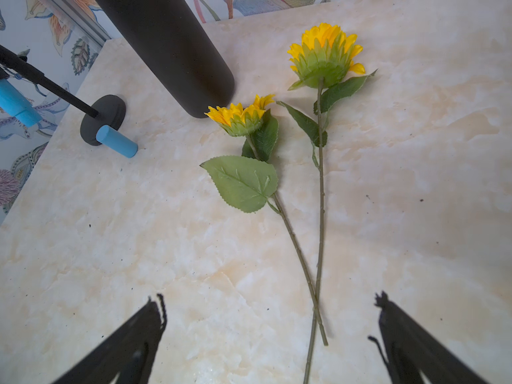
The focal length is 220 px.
### By how much, and which way, is the bare stem seen at <321, 200> off to the side of the gripper?
[1] right 2.3 inches
[2] left 2.3 inches
1

### How far forward of the tool tip is the sunflower seen at <324, 54>, along the tool axis?
[1] 42.8 inches
[2] 9.4 inches
[3] 91.1 inches
[4] 20.1 inches
2

### how far left-right is the short blue cylinder seen at <109, 136> relative to the hand
[1] left 10.6 inches
[2] right 10.6 inches
1

### To get my fingers lined up with the sunflower seen at <324, 54>, which way and how far do I move sideways?
[1] left 2.5 inches
[2] right 2.5 inches
2

### Looking at this wrist-camera photo, should the end effector go up or down to be pointed right at the sunflower seen at <324, 54>?
[1] up
[2] down
1

### tcp to the bare stem seen at <321, 200> along the approach axis, how far
[1] 3.4 inches
[2] 6.4 inches
2

